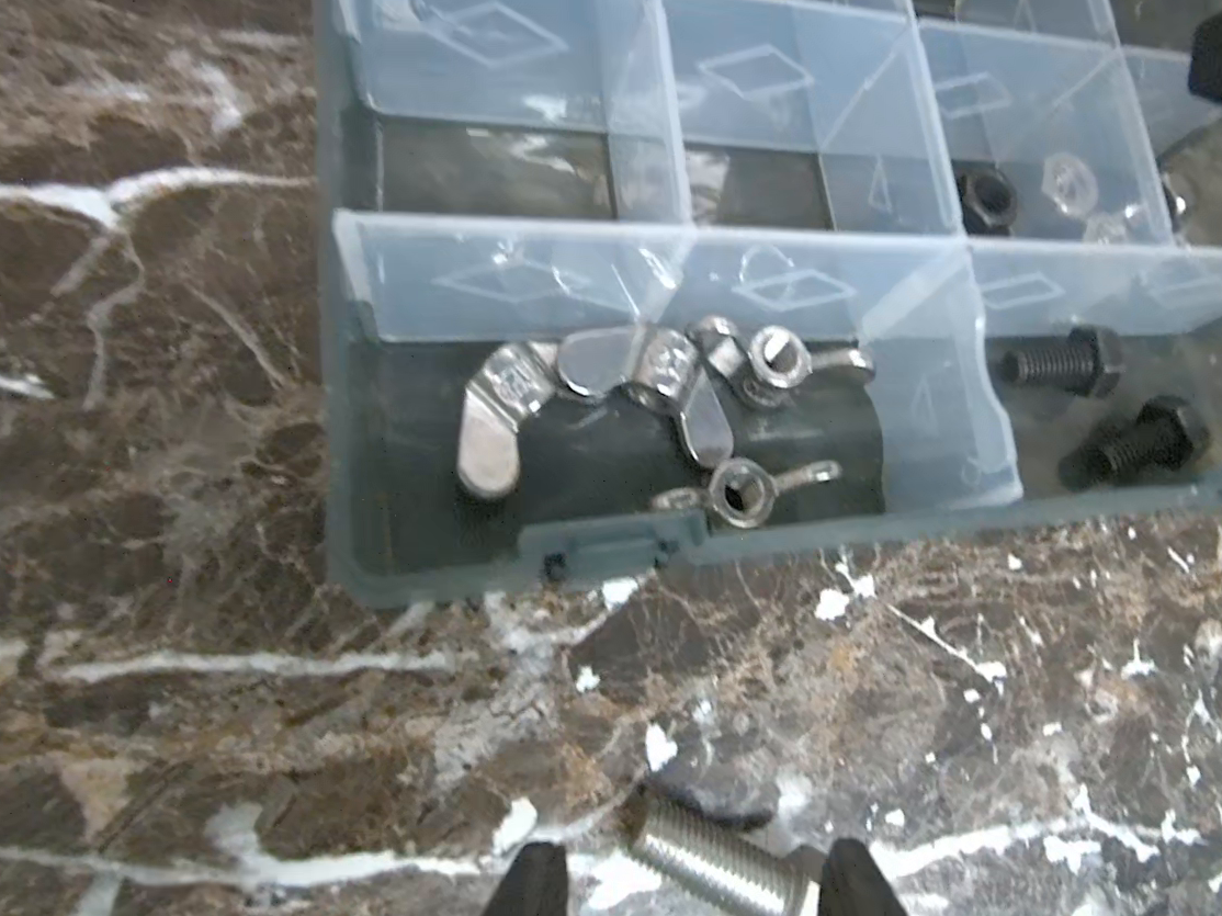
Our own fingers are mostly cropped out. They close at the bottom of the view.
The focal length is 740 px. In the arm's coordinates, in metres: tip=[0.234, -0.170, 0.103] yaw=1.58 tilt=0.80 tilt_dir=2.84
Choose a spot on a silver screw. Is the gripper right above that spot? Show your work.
Silver screw: pixel (712, 877)
Where the gripper would land: (565, 800)
Offset right in the image ≈ 0.033 m
Offset up in the image ≈ -0.015 m
Image right, in the arm's axes = (cos(yaw), sin(yaw)) = (cos(1.58), sin(1.58)) = (-0.009, 1.000)
Image up, in the arm's axes = (-sin(yaw), cos(yaw)) = (-1.000, -0.009)
Move = offset right · image right + offset up · image up = 0.033 · (-0.009, 1.000) + (-0.015) · (-1.000, -0.009) = (0.015, 0.033) m
New position = tip + move = (0.234, -0.170) + (0.015, 0.033) = (0.249, -0.137) m
Distance to move = √(0.015² + 0.033²) = 0.036 m
Lined up (within 0.02 m)? 0.036 ≥ 0.02, so no
